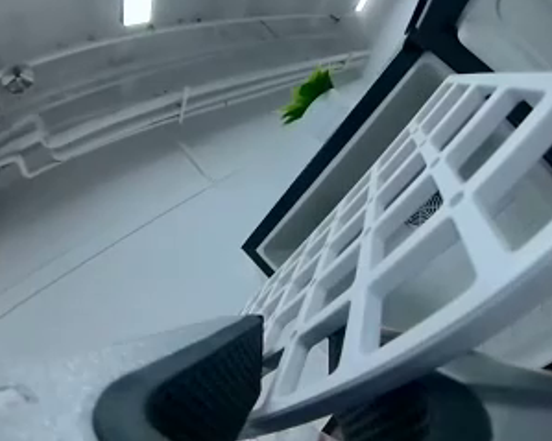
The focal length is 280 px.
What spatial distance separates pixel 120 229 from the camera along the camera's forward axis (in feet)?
7.206

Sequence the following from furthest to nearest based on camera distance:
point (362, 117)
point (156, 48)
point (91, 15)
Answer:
point (156, 48)
point (91, 15)
point (362, 117)

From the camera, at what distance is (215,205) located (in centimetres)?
254.6

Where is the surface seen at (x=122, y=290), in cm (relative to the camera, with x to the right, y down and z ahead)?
(-115.8, 54.6, 200.1)

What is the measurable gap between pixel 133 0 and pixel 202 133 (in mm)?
1645

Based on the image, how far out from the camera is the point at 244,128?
310.8 centimetres

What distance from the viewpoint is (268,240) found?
44.9cm

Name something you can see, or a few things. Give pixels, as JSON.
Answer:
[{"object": "shelf", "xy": [473, 226]}]

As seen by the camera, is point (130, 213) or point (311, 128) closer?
point (311, 128)

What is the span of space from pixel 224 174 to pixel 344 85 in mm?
2879

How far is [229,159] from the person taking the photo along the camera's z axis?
111.72 inches

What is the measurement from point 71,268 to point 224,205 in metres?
1.378

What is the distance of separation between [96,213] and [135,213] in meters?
0.333

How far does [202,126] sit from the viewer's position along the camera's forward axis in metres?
2.925

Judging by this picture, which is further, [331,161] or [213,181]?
[213,181]

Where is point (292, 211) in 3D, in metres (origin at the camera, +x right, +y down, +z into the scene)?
(0.024, -0.013, 0.402)

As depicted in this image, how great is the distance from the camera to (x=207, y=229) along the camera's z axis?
2422 millimetres

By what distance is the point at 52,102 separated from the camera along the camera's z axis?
6.073ft
